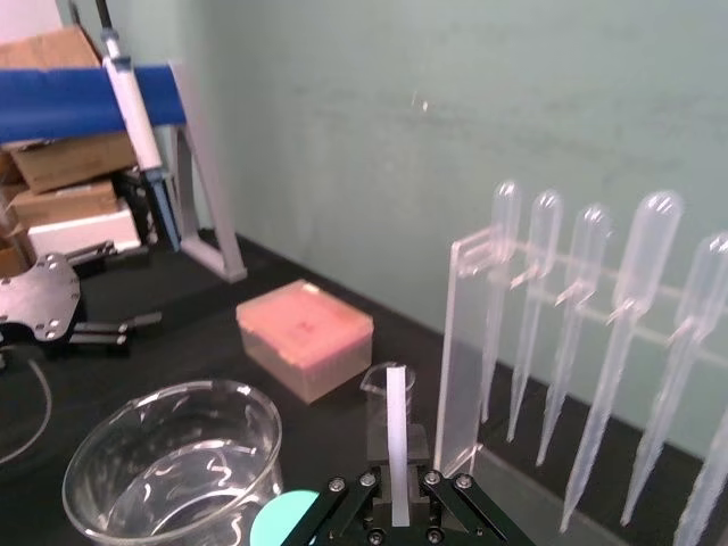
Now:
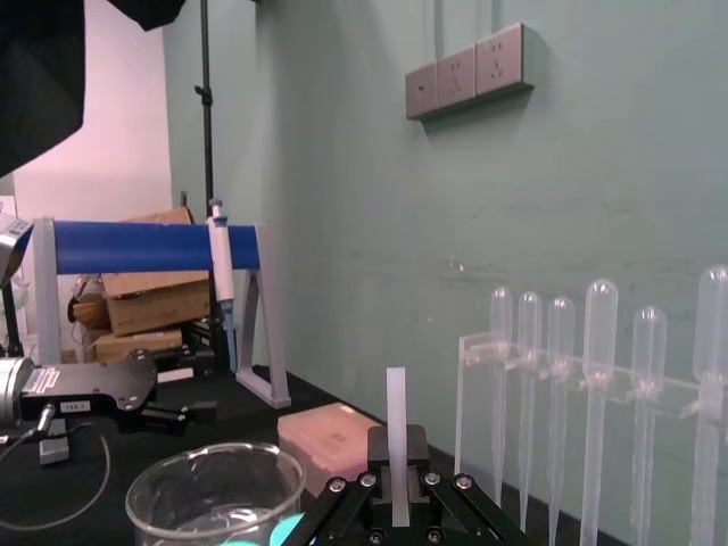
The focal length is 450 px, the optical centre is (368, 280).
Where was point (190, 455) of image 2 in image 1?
[137, 404]
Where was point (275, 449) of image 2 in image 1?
[244, 389]
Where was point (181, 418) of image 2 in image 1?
[121, 339]
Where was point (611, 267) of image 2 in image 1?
[597, 108]
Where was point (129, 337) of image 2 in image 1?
[51, 194]
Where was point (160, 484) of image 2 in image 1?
[107, 443]
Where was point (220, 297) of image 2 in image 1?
[143, 165]
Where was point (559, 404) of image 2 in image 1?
[572, 328]
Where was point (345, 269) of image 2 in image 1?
[289, 107]
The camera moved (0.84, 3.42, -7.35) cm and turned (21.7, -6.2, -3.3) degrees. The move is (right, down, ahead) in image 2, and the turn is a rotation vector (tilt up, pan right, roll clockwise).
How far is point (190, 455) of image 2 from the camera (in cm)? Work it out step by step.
Match in image 1: (137, 404)
Lens distortion: small
With the camera's turn undone = (137, 404) rotated by (-21.7, 6.2, 3.3) degrees = (146, 591)
Disparity in y = 591 - 455 = 136 px
Pixels from centre = 591 - 280 = 311 px
Depth = (focal length * move down - pixels from centre * move ahead) / disparity = (450 * 3.42 - 311 * (-7.35)) / 136 = (1539 - (-2285.85)) / 136 = 3824.85 / 136 = 28.1 cm
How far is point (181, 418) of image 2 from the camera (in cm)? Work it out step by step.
Match in image 1: (121, 339)
Lens distortion: small
With the camera's turn undone = (121, 339) rotated by (-21.7, 6.2, 3.3) degrees = (148, 507)
Disparity in y = 507 - 418 = 89 px
Pixels from centre = 507 - 280 = 227 px
Depth = (focal length * move down - pixels from centre * move ahead) / disparity = (450 * 3.42 - 227 * (-7.35)) / 89 = (1539 - (-1668.45)) / 89 = 3207.45 / 89 = 36.0 cm
